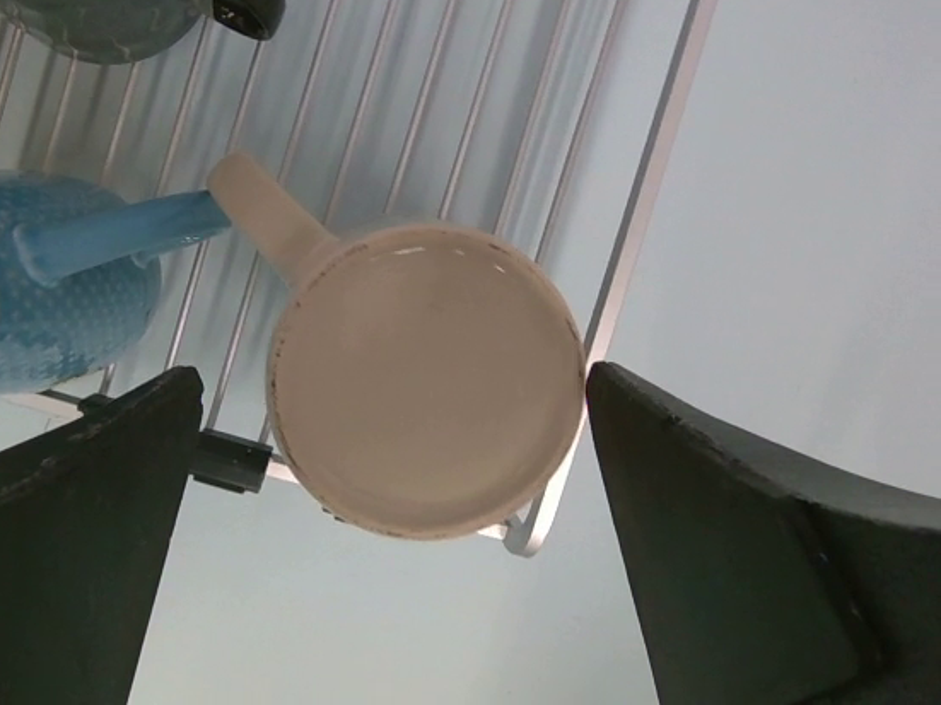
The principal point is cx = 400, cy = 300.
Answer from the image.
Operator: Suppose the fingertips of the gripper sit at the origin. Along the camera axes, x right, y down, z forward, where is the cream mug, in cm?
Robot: (0.8, -0.1, 0.6)
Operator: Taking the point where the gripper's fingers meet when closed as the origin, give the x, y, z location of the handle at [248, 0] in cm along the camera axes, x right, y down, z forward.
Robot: (-5.1, -12.2, 8.1)
